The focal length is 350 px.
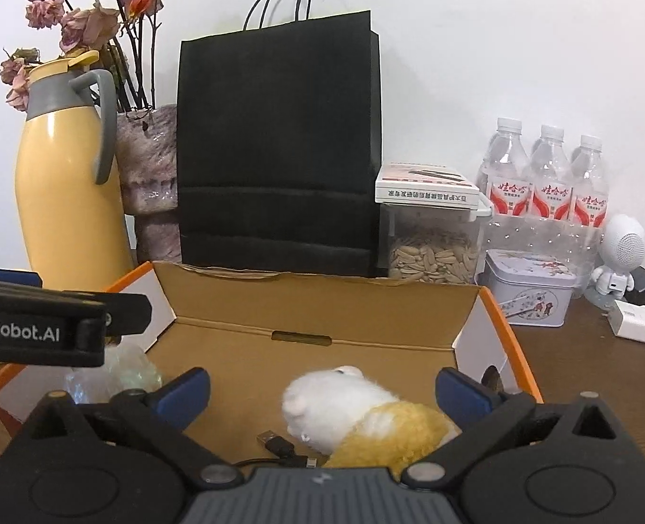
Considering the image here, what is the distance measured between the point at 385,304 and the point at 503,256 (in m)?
0.181

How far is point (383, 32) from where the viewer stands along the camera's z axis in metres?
0.402

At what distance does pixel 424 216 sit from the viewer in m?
0.357

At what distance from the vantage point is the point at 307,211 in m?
0.399

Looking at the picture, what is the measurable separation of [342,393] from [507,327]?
0.125 metres

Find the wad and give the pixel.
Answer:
[130, 369]

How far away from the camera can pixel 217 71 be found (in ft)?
1.227

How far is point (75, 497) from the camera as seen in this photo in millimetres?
37

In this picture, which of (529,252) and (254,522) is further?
(529,252)

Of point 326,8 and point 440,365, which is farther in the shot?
point 326,8

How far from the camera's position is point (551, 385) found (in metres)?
0.258

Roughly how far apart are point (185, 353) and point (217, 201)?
200 millimetres

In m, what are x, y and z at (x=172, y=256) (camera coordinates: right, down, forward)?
(-0.219, -0.011, 0.488)

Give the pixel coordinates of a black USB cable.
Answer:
(277,446)

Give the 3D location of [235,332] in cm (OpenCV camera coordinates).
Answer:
(-8.8, 7.0, 34.5)

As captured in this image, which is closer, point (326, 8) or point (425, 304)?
point (425, 304)

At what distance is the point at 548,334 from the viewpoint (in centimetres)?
33.3

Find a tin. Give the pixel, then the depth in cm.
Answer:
[528, 294], 34.0 cm

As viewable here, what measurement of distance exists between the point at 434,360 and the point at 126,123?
0.468 meters

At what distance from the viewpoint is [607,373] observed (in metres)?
0.258
